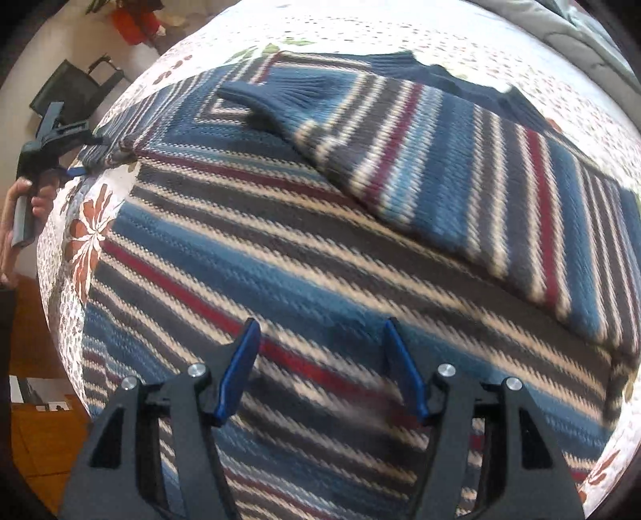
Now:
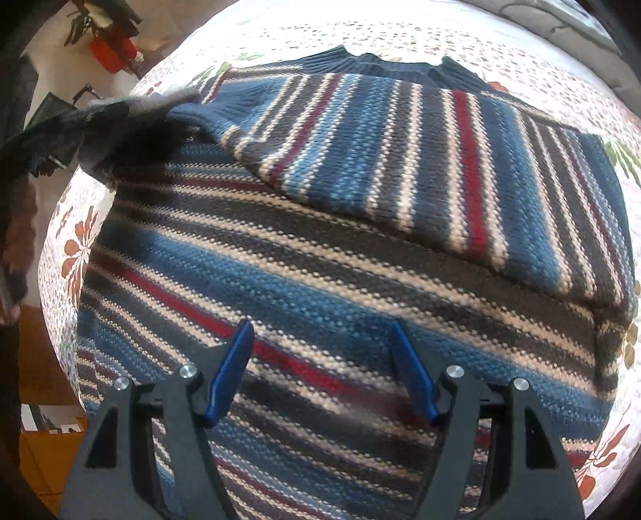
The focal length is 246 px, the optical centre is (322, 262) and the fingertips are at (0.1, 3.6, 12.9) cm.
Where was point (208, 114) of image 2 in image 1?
[268, 98]
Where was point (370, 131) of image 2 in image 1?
[461, 160]
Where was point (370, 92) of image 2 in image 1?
[454, 113]
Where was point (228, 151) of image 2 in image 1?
[305, 148]
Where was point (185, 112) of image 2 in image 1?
[240, 91]
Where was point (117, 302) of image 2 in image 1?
[129, 300]
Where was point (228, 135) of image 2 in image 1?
[307, 131]
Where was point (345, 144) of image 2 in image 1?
[438, 169]
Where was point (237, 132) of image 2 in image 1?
[319, 129]
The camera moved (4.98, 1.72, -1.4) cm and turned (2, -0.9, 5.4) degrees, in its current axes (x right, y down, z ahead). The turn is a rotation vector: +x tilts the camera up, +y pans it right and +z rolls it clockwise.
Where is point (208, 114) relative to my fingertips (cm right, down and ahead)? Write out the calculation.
In image 1: (268, 98)
Lens distortion: too large to triangulate
Depth by eye ≈ 16.6 cm
Right of the camera ≈ -9.8 cm
Down from the camera ≈ -12.8 cm
From the fingertips = (right, down, depth) - fingertips = (-9.8, -12.8, 16.6) - (0.1, 3.6, 12.9) = (-9.9, -16.4, 3.7) cm
Between the fingers? no
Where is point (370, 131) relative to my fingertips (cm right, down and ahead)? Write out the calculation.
In image 1: (461, 160)
Lens distortion: too large to triangulate
Depth by eye ≈ 13.6 cm
Right of the camera ≈ 3.0 cm
Down from the camera ≈ -8.2 cm
From the fingertips = (right, down, depth) - fingertips = (3.0, -8.2, 13.6) - (0.1, 3.6, 12.9) = (2.9, -11.8, 0.7) cm
Between the fingers? no
